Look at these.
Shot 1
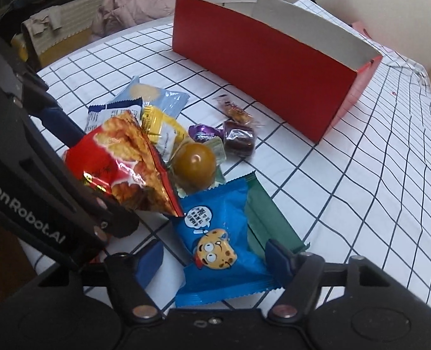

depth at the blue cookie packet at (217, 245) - 13.5 centimetres
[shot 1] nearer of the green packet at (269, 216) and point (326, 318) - point (326, 318)
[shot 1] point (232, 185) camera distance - 17.4 centimetres
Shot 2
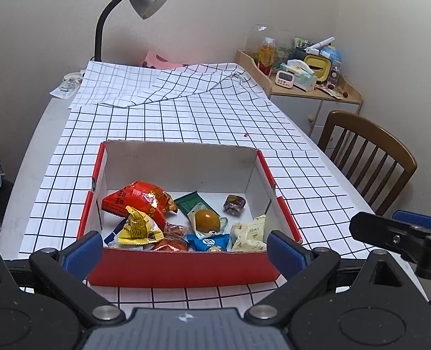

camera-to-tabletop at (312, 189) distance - 60.7 centimetres
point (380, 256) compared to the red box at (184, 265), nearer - point (380, 256)
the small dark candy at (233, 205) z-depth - 48.0 centimetres
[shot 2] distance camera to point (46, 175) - 47.3 centimetres
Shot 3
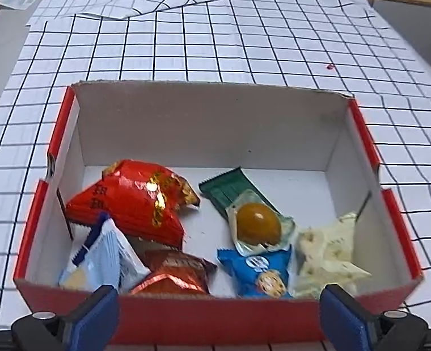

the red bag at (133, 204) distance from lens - 35.2 centimetres
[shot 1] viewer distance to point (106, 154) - 13.8 centimetres
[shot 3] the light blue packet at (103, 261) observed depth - 31.7 centimetres
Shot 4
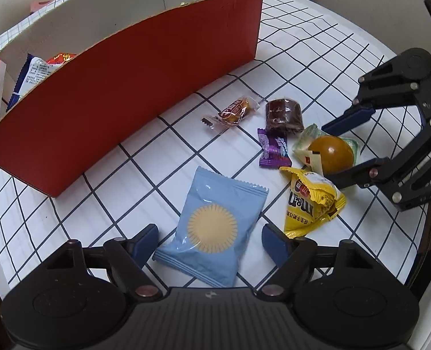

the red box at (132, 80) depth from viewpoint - 14.6 centimetres
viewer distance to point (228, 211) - 16.1 centimetres
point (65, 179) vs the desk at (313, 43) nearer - point (65, 179)
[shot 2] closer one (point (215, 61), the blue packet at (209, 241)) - the blue packet at (209, 241)
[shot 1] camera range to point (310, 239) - 19.6 centimetres
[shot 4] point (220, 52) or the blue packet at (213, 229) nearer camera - the blue packet at (213, 229)
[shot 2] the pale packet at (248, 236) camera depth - 40.7 centimetres
